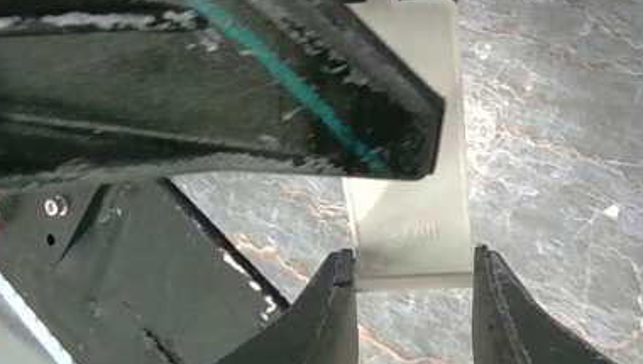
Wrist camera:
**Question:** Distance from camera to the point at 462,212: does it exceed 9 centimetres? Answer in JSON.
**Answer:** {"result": true}

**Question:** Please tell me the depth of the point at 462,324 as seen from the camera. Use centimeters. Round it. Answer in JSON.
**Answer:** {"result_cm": 28}

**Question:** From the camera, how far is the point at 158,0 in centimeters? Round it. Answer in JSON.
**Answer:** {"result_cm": 9}

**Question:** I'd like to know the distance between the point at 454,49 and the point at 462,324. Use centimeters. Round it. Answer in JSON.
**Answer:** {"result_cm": 18}

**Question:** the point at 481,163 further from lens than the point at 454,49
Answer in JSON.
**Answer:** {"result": true}

